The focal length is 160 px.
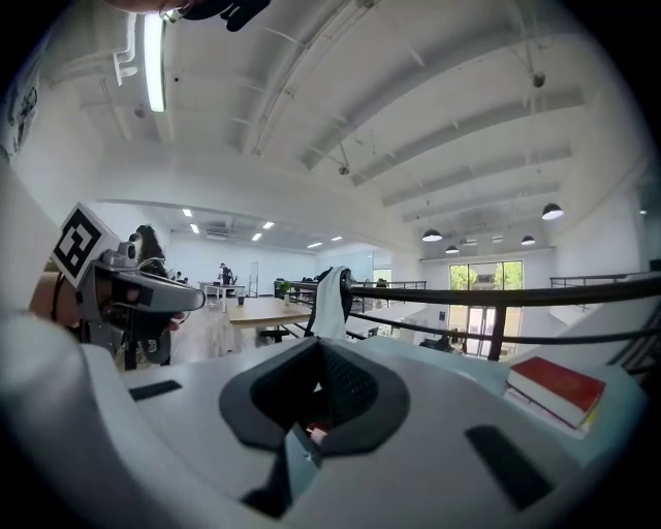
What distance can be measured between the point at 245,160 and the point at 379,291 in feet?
11.135

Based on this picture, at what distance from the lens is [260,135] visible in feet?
6.817

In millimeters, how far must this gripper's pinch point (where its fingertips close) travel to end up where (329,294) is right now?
953

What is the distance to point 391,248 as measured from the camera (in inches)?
210.04

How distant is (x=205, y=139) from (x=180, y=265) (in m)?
4.714

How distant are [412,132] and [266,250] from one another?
5.907 metres

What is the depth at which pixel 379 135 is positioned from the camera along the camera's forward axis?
2.476m

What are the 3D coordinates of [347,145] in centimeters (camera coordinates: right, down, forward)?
(49.4, -246.9, 276.5)

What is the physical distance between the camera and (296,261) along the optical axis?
628.3 centimetres

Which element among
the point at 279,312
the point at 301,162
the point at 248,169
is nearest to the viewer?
the point at 279,312

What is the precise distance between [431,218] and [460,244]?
1613mm

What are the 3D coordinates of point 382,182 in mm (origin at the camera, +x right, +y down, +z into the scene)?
(1657, -2300, 3948)

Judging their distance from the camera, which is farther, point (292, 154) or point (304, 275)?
point (304, 275)

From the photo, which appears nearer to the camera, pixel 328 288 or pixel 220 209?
pixel 328 288

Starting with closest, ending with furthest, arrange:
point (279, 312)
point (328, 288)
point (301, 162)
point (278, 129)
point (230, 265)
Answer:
point (328, 288) → point (279, 312) → point (278, 129) → point (301, 162) → point (230, 265)

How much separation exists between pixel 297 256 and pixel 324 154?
4474 millimetres

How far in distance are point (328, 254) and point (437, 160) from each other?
15.752 feet

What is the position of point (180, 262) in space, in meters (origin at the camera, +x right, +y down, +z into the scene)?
(-5.370, -0.040, 4.628)

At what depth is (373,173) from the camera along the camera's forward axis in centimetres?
349.0

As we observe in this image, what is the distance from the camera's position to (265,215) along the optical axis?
2.828 meters

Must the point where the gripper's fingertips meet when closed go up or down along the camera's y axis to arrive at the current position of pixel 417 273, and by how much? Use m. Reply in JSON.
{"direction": "down", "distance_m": 0.346}

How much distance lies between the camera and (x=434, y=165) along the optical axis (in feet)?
9.770

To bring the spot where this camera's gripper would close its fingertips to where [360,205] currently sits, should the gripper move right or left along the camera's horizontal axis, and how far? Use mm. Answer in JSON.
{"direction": "right", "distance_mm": 1108}

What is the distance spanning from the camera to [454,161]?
2.648 metres

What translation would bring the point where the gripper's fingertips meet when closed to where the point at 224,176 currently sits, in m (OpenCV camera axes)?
(-1.841, -1.694, 2.295)

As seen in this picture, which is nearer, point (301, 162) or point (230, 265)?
point (301, 162)

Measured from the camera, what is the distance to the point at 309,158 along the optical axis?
10.162 feet
